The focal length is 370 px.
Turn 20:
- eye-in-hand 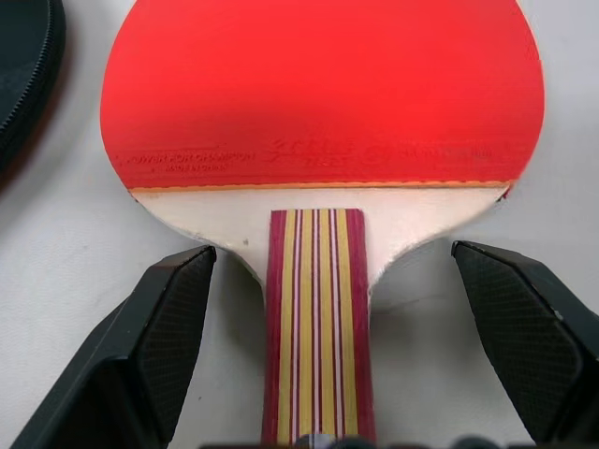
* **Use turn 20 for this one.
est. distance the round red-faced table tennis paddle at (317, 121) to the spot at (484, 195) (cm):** 5
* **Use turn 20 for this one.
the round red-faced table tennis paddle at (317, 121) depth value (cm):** 11
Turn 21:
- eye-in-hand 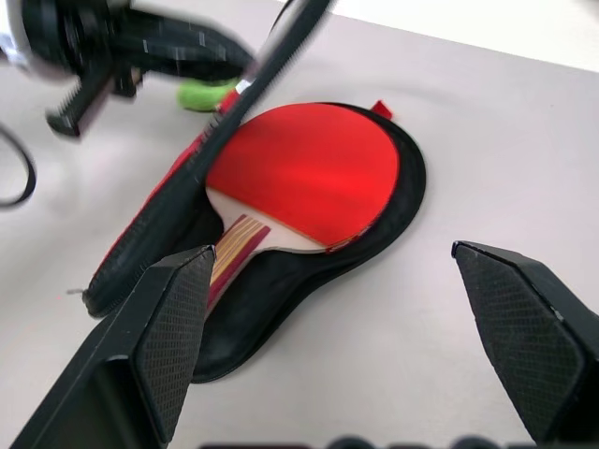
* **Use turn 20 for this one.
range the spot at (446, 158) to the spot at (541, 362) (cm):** 6
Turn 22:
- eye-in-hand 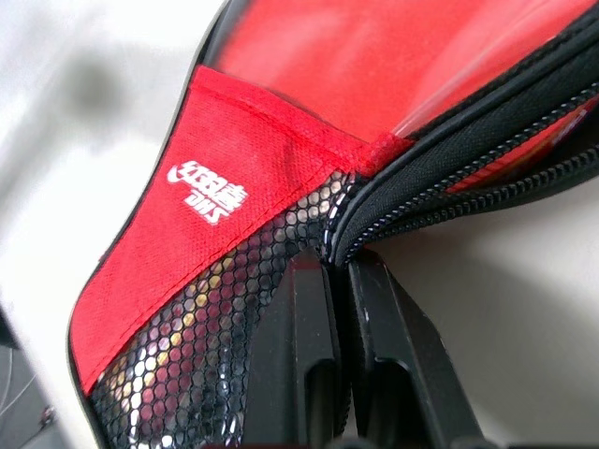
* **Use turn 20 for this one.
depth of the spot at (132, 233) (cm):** 12
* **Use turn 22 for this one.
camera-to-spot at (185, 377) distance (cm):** 10
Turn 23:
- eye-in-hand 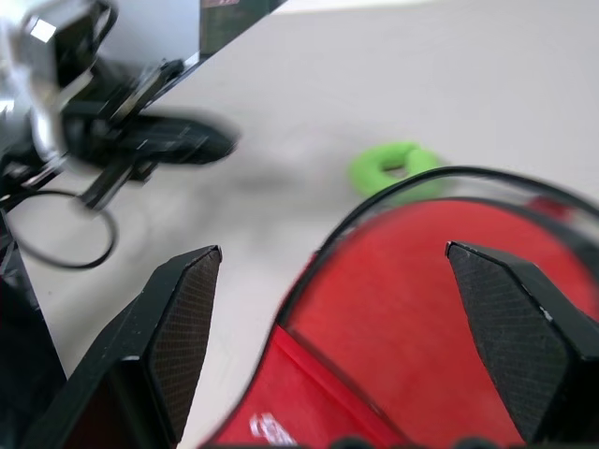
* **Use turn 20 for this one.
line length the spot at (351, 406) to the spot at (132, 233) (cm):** 8
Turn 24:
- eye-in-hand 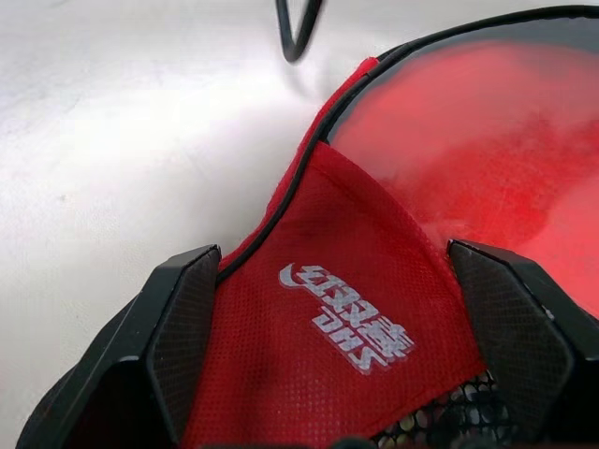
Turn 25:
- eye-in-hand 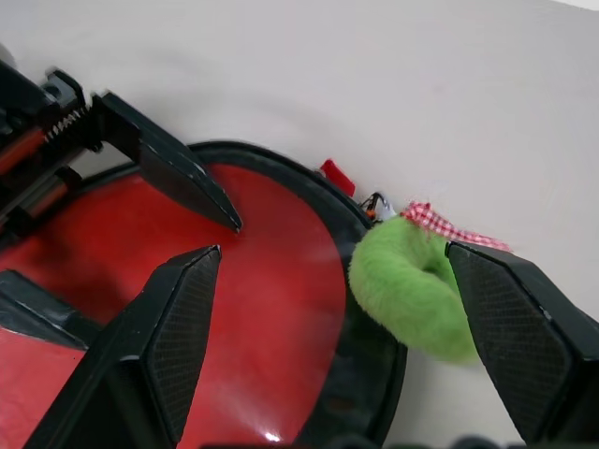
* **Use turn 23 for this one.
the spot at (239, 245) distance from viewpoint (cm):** 30
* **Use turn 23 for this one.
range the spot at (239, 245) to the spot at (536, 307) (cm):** 25
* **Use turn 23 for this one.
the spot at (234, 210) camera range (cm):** 33
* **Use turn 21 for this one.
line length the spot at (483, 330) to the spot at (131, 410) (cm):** 8
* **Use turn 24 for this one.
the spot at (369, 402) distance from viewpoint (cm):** 8
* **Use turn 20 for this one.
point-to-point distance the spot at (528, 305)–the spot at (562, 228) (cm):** 6
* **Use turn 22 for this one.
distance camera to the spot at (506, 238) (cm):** 9
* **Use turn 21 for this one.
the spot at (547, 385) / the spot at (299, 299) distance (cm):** 17
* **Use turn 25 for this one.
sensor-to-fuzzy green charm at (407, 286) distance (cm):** 12
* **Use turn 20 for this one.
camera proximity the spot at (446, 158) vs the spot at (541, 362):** spot at (541, 362)
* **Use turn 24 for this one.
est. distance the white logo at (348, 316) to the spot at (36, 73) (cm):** 18
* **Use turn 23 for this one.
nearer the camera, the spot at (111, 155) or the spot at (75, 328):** spot at (111, 155)
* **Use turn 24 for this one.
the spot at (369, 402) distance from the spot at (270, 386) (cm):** 2
